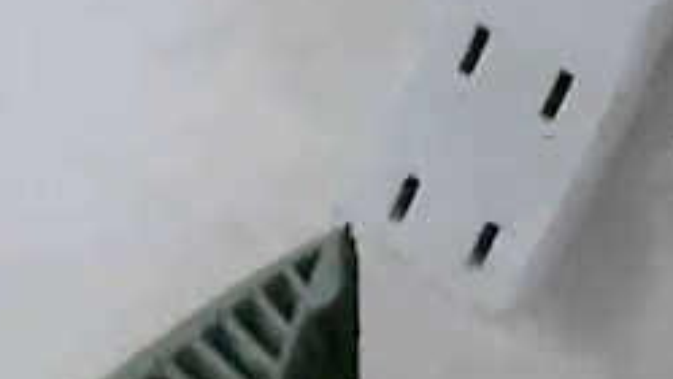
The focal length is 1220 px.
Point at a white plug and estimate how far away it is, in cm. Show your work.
Location: (522, 96)
Edges: (428, 43), (622, 130)
Apparent size = √((622 − 428)² + (130 − 43)²) = 213 px
True size ≈ 2.9 cm
Depth = focal length × true size / apparent size = 1220 × 2.9 / 213 = 16.6 cm
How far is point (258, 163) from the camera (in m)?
0.198
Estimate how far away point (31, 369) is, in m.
0.221
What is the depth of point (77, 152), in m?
0.210
